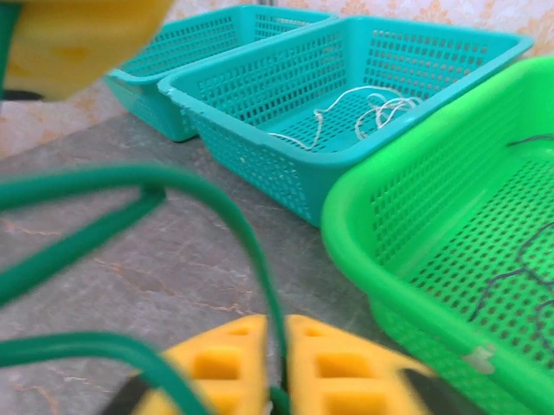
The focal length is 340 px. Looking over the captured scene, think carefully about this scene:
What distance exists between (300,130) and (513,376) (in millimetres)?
383

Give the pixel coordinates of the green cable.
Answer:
[238, 217]

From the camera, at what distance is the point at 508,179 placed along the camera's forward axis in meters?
0.34

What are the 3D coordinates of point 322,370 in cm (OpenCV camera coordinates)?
(0.9, 3.5, 7.1)

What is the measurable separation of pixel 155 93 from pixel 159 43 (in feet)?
0.83

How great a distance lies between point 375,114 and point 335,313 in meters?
0.32

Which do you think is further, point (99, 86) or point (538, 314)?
point (99, 86)

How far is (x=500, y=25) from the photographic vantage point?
1.406ft

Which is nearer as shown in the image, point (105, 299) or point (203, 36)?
point (105, 299)

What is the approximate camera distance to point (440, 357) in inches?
7.09

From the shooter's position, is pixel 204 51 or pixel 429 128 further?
pixel 204 51

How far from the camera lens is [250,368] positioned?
6.5 cm

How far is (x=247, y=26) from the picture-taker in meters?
0.67

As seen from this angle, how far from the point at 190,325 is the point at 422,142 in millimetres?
219

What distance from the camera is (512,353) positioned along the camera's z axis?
124 mm

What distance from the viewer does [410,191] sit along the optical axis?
0.25 meters

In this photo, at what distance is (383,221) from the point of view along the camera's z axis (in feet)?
0.79

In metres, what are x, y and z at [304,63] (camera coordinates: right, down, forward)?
(0.034, -0.200, 0.477)
